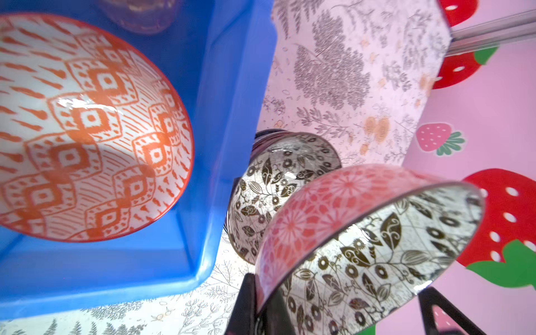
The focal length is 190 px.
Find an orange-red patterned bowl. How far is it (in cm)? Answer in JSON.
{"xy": [97, 138], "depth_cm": 14.8}
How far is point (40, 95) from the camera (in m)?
0.121
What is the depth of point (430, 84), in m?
0.396
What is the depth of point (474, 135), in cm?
38.2
